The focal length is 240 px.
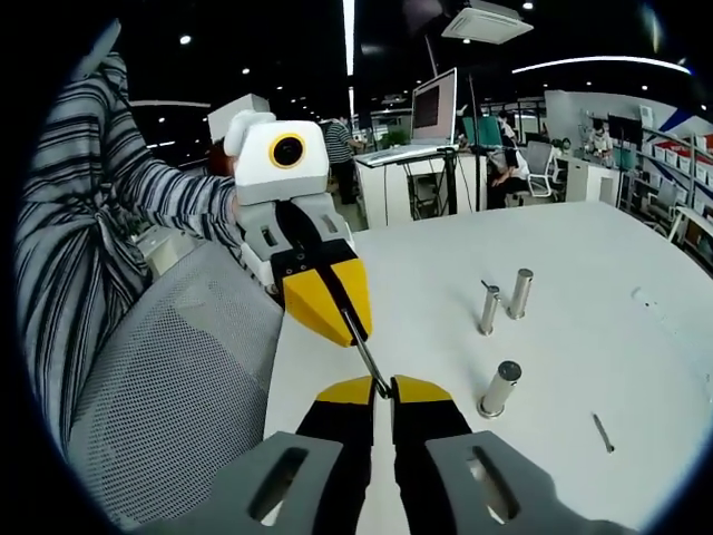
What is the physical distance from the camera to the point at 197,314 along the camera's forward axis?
227 millimetres

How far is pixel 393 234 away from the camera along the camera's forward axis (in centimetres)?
52.6

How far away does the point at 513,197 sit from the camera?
6.563ft

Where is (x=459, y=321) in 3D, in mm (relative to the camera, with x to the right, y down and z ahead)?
(109, 61, 273)

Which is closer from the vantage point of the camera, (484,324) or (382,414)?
(382,414)

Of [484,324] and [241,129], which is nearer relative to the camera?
[241,129]

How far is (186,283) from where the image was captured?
23.4cm

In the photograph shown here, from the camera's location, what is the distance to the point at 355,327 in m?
0.124

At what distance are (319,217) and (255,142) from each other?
0.076 metres

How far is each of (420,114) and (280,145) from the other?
2.562ft

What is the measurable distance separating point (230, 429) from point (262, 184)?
0.797 ft

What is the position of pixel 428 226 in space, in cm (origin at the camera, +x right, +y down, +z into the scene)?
(13.3, -10.6, 53.3)

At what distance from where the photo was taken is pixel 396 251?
0.455 m

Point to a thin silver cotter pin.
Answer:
(365, 354)

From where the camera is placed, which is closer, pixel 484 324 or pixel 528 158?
pixel 484 324

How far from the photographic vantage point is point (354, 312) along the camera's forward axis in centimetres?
12.6

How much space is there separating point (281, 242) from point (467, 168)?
2069 millimetres

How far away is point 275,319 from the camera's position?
329mm
